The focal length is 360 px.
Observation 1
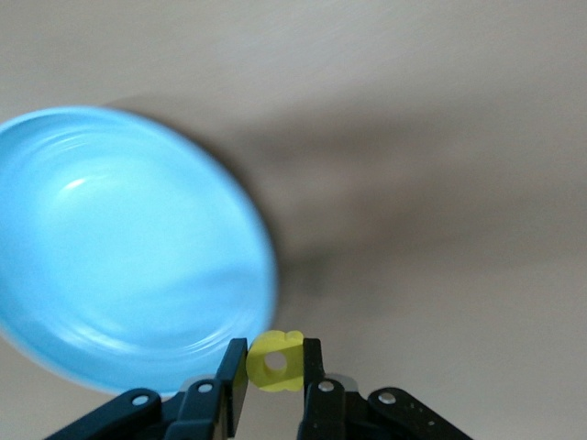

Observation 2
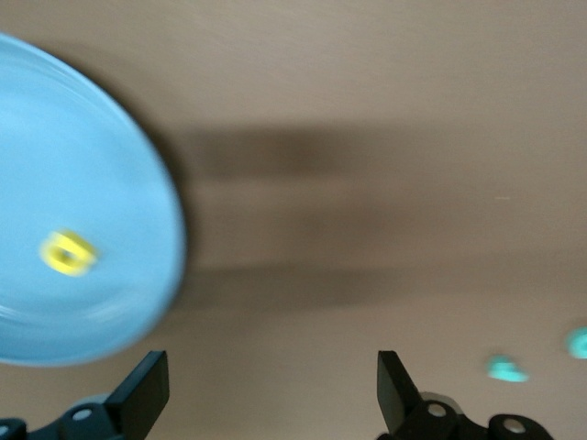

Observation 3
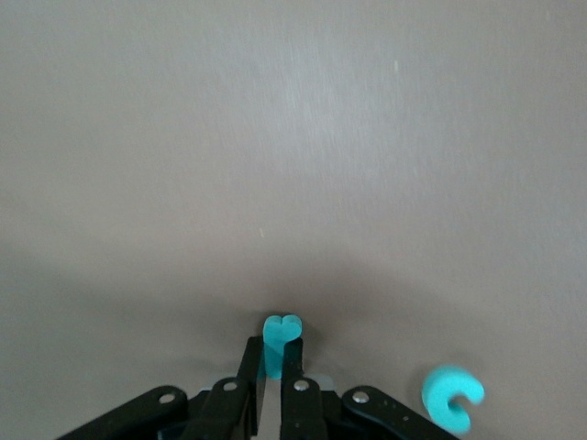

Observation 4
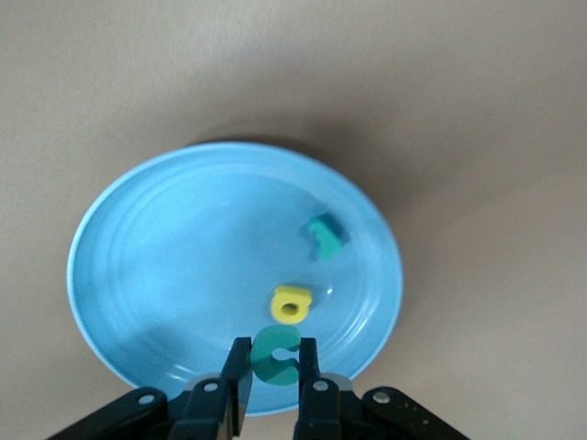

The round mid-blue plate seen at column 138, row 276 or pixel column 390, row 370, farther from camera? pixel column 390, row 370
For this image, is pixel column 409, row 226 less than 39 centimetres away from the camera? yep
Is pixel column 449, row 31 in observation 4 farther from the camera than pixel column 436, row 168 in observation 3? yep
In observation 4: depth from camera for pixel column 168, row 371 24.7 centimetres
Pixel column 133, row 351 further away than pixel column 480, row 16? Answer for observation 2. yep
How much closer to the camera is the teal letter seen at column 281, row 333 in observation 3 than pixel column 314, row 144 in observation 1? 5.0 centimetres
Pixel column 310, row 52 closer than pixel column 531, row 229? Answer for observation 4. yep
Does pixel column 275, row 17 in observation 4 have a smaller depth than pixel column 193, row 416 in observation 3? nope
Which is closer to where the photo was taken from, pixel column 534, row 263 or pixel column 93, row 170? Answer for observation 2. pixel column 93, row 170
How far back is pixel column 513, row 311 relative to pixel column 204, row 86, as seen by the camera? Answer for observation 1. 3.8 centimetres
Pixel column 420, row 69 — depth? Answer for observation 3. 14.9 centimetres
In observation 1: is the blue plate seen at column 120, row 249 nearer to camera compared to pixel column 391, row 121 nope
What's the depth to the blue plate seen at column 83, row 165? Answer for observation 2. 20.4 centimetres
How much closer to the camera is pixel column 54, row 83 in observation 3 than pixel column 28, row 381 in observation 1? 13.6 centimetres
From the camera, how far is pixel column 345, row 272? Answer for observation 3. 15.5 centimetres
